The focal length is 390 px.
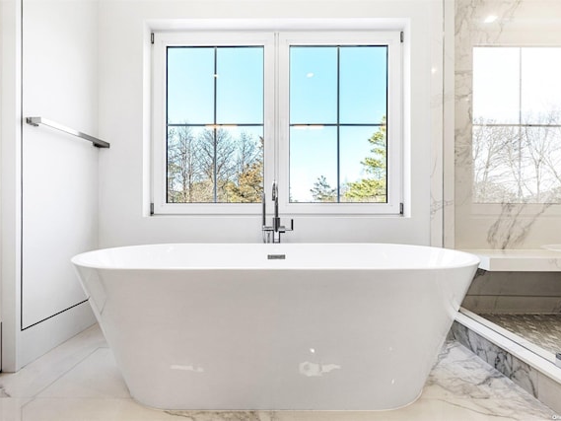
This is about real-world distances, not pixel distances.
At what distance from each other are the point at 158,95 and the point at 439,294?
2025 mm

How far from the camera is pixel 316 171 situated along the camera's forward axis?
2.47 meters

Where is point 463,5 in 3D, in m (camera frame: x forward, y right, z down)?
(2.13, 1.00, -1.12)

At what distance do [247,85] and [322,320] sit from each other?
172 centimetres

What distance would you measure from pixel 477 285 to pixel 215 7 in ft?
7.07

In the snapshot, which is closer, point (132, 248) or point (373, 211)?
point (132, 248)

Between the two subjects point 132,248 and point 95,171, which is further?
point 95,171

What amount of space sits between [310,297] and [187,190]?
150 cm

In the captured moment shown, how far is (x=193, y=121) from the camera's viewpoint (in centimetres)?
248

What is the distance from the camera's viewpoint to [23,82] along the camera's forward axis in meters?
1.68

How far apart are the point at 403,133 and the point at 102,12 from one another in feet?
6.46

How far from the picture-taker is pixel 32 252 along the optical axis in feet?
5.66

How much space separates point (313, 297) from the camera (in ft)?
3.95

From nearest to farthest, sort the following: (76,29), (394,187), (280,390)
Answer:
1. (280,390)
2. (76,29)
3. (394,187)

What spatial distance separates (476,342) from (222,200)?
1.61m

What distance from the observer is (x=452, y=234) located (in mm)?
2160

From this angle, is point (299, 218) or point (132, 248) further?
point (299, 218)

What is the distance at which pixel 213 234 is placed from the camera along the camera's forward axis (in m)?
2.30

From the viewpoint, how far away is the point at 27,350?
5.57 feet

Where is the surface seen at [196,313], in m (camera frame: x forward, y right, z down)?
(1.22, -0.27, 0.33)

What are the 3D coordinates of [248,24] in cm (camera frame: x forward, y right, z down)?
(236, -19, -114)

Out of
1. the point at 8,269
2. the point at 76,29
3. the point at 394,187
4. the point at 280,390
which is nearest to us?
the point at 280,390

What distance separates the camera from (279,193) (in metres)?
2.44
